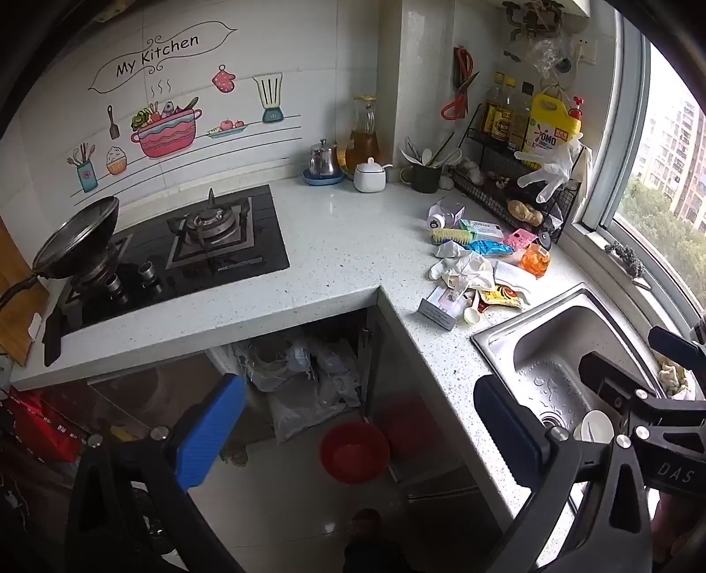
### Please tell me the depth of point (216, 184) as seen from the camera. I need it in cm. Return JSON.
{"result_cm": 68.6}

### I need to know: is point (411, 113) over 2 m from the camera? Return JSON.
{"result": false}

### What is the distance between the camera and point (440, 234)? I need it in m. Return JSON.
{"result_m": 0.532}

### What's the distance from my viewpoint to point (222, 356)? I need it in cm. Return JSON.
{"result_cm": 49.6}

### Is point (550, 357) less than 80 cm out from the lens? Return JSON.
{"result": true}

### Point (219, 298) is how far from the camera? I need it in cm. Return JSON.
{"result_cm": 42.1}

